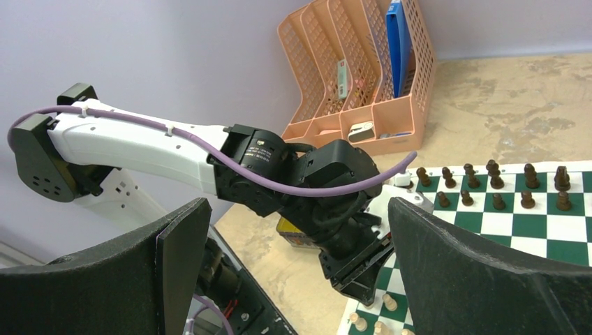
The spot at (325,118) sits 72.2 centimeters from the camera.
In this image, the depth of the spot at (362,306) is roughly 44.8 centimeters.
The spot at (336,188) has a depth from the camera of 28.3 centimeters.
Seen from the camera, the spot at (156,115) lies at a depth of 71.3 centimeters.
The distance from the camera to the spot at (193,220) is 12.6 centimeters.
